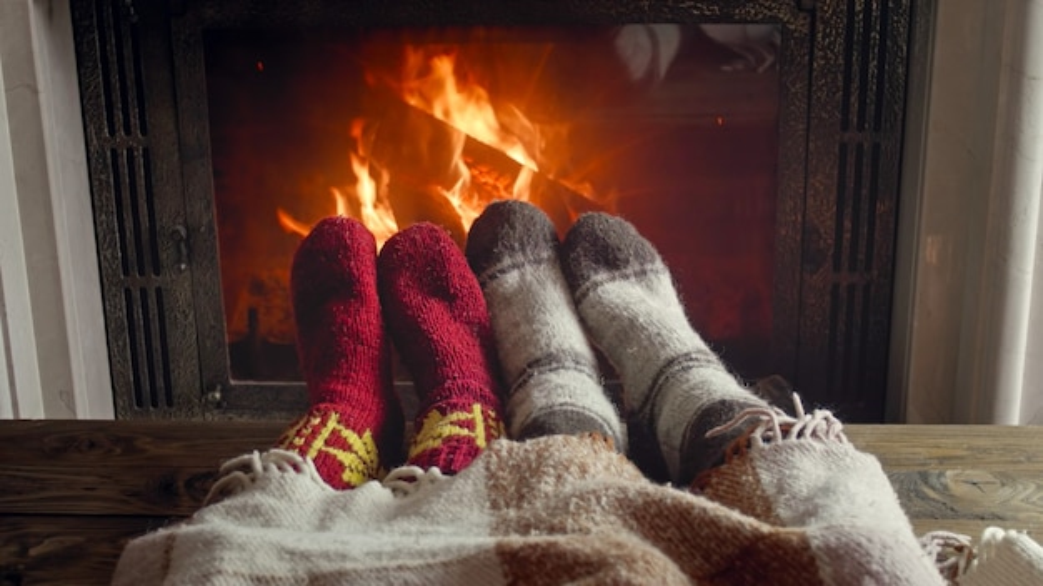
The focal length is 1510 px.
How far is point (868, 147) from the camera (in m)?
1.818
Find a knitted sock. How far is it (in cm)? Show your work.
Location: (342, 355)
Opposite edges: (332, 218), (352, 485)
Size in the image = √((352 - 332)² + (485 - 218)²) = 268 px
True size ≈ 24.2 cm
Depth = focal length × true size / size in the image = 1510 × 24.2 / 268 = 136.4 cm
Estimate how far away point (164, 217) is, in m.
1.860
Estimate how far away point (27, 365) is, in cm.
178.9
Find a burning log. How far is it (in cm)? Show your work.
Location: (459, 173)
Opposite edges: (370, 148), (600, 208)
Size in the image = √((600 - 370)² + (208 - 148)²) = 238 px
True size ≈ 29.9 cm
Depth = focal length × true size / size in the image = 1510 × 29.9 / 238 = 189.7 cm
